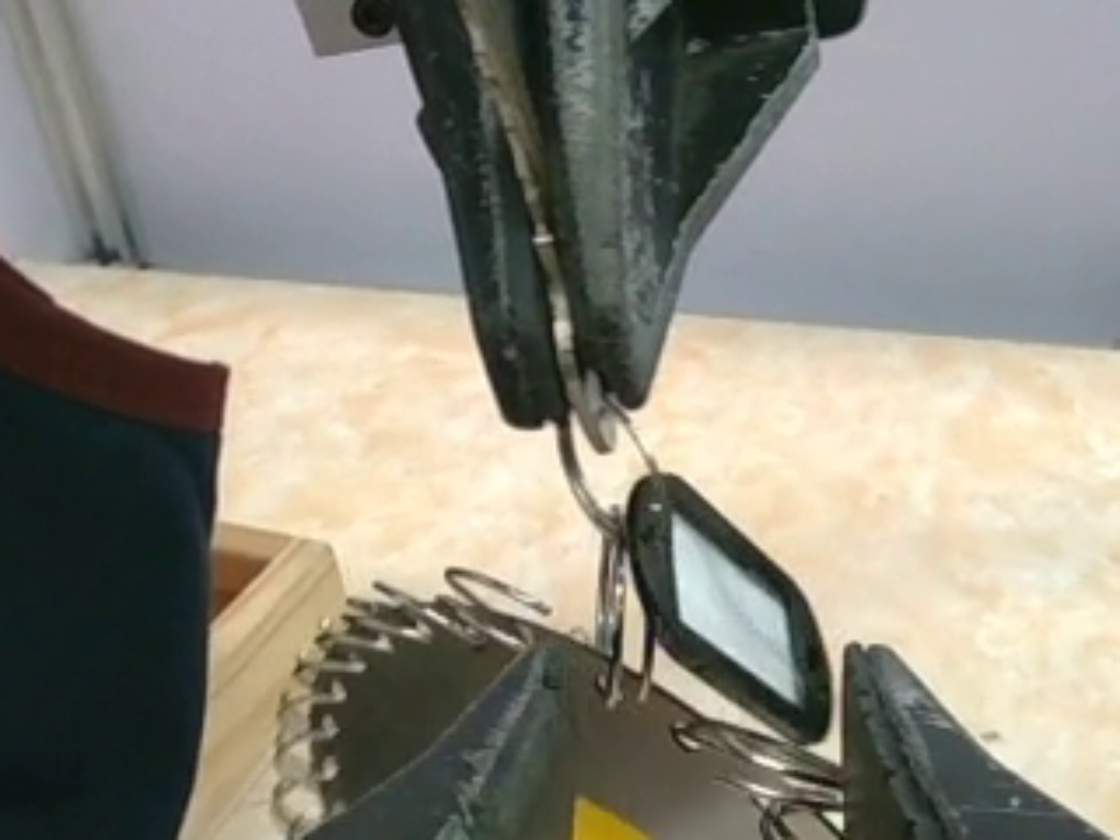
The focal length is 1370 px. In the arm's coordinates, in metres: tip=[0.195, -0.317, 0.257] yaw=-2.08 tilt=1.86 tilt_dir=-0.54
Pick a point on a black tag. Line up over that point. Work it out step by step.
Black tag: at (733, 617)
Spot straight below the gripper: (709, 682)
Gap right in the image ≈ 0.003 m
Gap up in the image ≈ -0.005 m (measured parallel to the ground, though from here the point appears above the landing spot)
Image right, in the arm's axes = (cos(yaw), sin(yaw)) = (cos(-2.08), sin(-2.08)) = (-0.487, -0.873)
Image up, in the arm's axes = (-sin(yaw), cos(yaw)) = (0.873, -0.487)
Move = gap right × image right + gap up × image up = 0.003 × (-0.487, -0.873) + (-0.005) × (0.873, -0.487) = (-0.006, 0.000) m
New position = tip + move = (0.195, -0.317) + (-0.006, 0.000) = (0.189, -0.317) m
Distance to move = √((-0.006)² + 0.000²) = 0.006 m
Lined up to begin with (within 0.02 m)? 0.006 < 0.02, so yes
